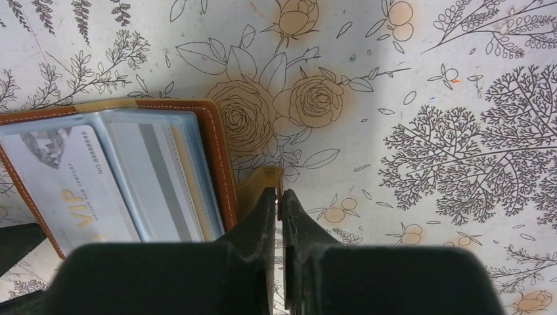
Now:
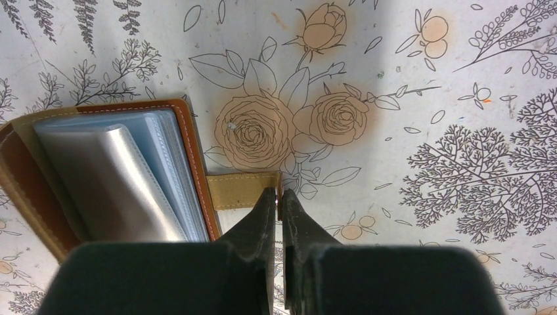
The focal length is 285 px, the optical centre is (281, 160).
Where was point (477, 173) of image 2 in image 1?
[451, 153]
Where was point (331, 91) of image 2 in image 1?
[307, 75]
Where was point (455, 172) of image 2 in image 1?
[431, 153]
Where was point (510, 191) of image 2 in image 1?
[485, 171]
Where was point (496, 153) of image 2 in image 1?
[468, 132]
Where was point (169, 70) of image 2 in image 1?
[157, 58]
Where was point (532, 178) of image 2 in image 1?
[505, 157]
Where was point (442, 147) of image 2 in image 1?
[416, 128]
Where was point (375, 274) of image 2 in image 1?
on the gripper
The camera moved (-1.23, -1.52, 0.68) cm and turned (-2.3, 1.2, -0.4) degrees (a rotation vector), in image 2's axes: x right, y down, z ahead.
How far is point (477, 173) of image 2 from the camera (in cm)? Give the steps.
Match in image 1: (451, 153)
Lens distortion: small
Without the rotation = (451, 153) rotated by (2.3, -1.2, 0.4) degrees = (443, 143)
Shift in x = 443 - 477 = -34 px
Pixels from centre = 443 - 281 = 162 px
Depth = (focal length * move right - pixels from centre * move ahead) / shift = (285 * (-1.23) - 162 * 0.68) / (-34) = (-350.55 - 110.16) / (-34) = -460.71 / (-34) = 13.6 cm
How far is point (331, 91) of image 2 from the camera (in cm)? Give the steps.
Match in image 1: (307, 75)
Lens distortion: small
Without the rotation = (307, 75) rotated by (2.3, -1.2, 0.4) degrees = (302, 63)
Shift in x = 302 - 331 = -29 px
Pixels from centre = 302 - 281 = 21 px
Depth = (focal length * move right - pixels from centre * move ahead) / shift = (285 * (-1.23) - 21 * 0.68) / (-29) = (-350.55 - 14.28) / (-29) = -364.83 / (-29) = 12.6 cm
